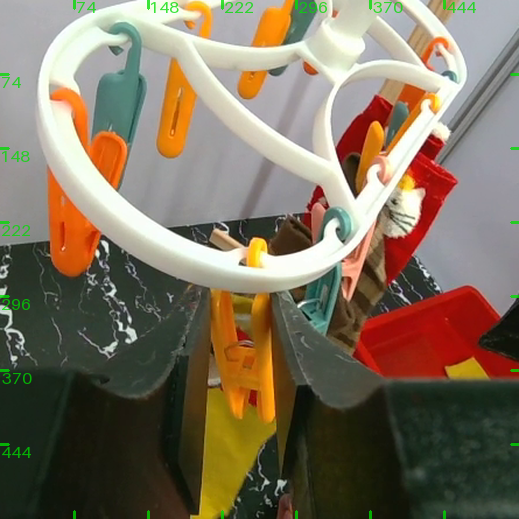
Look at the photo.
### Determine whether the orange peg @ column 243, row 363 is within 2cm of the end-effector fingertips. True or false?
False

